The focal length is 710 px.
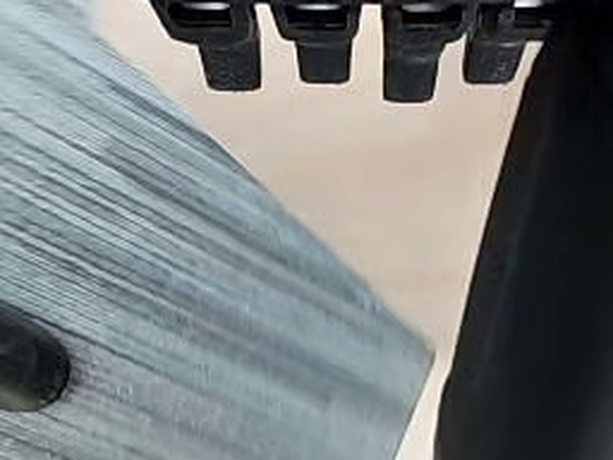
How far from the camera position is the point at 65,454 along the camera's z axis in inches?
23.22

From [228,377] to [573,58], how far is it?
0.613m

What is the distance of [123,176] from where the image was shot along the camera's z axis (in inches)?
23.87

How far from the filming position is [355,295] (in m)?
0.690

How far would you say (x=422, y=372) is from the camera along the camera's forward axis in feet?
2.353

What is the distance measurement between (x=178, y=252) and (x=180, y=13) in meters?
0.524

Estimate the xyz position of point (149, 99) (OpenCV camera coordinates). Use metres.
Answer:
(-0.132, -0.111, 0.614)

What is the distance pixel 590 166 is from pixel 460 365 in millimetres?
28

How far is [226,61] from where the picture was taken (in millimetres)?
130

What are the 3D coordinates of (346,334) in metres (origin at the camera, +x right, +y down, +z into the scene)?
(0.039, 0.099, 0.684)

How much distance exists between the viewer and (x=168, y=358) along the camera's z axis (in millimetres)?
621

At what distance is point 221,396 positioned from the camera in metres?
0.638

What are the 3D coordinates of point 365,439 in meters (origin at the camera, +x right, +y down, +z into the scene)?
(0.057, 0.200, 0.691)

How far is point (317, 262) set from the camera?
67.6 centimetres

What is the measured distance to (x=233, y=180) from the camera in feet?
2.113

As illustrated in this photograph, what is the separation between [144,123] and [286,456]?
1.055 ft

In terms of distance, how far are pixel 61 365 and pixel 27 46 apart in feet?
0.827
